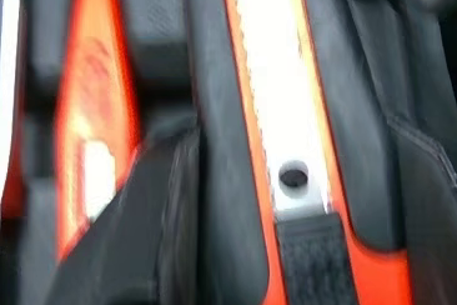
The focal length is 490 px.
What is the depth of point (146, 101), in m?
0.121
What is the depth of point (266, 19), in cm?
10.4
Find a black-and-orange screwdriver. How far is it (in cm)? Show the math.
Position in the image: (96, 105)
Endpoints: (62, 75), (131, 77)
Apparent size = √((131 − 62)² + (77 − 75)²) = 69 px
True size ≈ 1.5 cm
Distance = focal length × true size / apparent size = 490 × 1.5 / 69 = 10.7 cm
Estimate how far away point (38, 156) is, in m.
0.111
